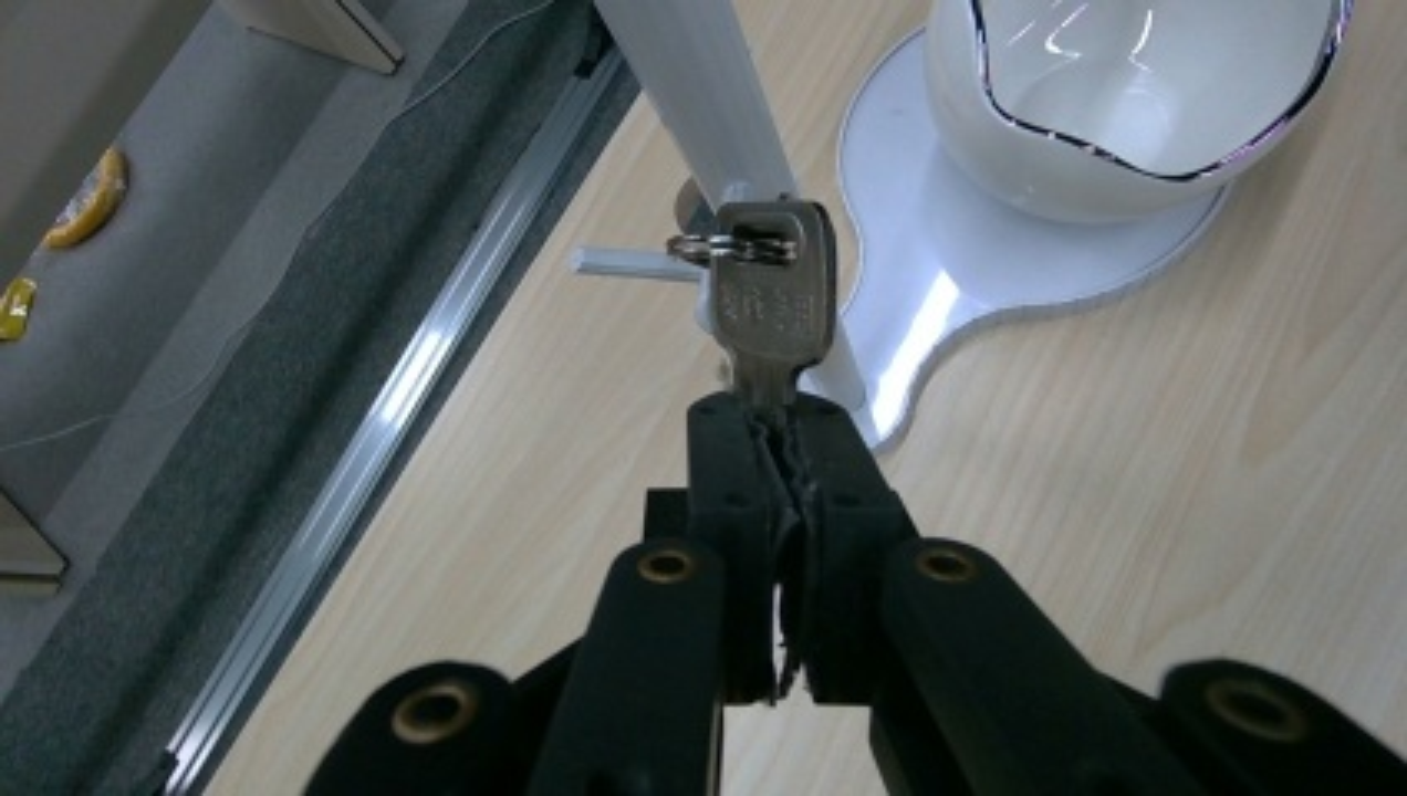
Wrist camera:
longest dimension the silver key at (774, 273)
Measure in inches. Format: JSON
Answer:
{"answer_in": 1.2}
Out of the bowl and the silver key at (774, 273), which is closer in? Format: JSON
Answer:
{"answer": "silver key"}
